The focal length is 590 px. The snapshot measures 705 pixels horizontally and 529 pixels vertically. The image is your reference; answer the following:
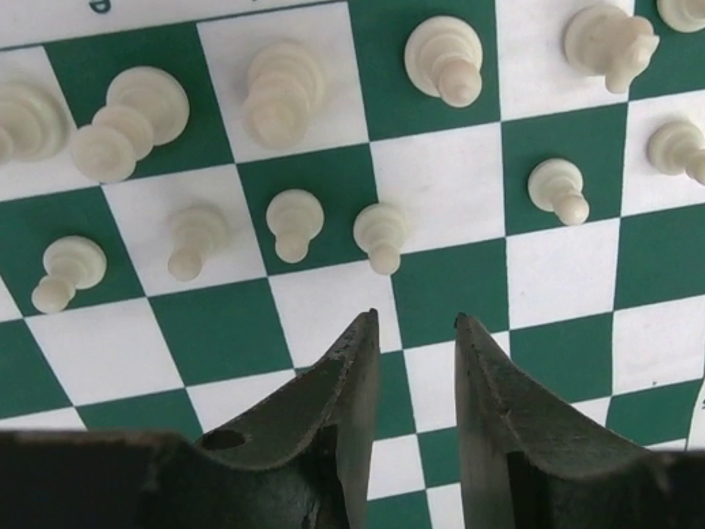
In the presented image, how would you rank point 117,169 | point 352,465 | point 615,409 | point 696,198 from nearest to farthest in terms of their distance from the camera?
point 352,465, point 117,169, point 696,198, point 615,409

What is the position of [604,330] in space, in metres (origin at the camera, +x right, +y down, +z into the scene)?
(0.089, 0.023, 0.199)

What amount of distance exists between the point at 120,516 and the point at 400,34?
0.138m

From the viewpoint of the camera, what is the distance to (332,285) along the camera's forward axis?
18.6 cm

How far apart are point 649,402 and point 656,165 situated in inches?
4.02

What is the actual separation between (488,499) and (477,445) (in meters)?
0.013

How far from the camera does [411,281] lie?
18.6cm

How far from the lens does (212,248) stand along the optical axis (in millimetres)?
169

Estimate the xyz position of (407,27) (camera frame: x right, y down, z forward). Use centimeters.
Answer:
(1.4, -6.0, 14.8)

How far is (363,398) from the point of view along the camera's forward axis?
0.109 meters

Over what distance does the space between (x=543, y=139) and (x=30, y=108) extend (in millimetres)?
132

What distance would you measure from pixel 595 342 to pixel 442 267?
0.066m

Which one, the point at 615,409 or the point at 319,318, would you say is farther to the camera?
the point at 615,409

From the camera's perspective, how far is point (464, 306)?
0.192 metres

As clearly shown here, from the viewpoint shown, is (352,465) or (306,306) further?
(306,306)

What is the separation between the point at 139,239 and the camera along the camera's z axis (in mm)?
176

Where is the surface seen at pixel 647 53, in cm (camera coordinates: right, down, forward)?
(6.5, -4.6, 12.2)

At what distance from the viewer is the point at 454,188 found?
0.171 meters

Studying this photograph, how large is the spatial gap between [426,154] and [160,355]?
107 millimetres

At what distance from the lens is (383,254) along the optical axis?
168mm

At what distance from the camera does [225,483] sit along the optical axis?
0.040 m

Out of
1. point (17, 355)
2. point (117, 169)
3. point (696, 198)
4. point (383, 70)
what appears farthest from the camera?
point (17, 355)

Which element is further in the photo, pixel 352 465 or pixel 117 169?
pixel 117 169
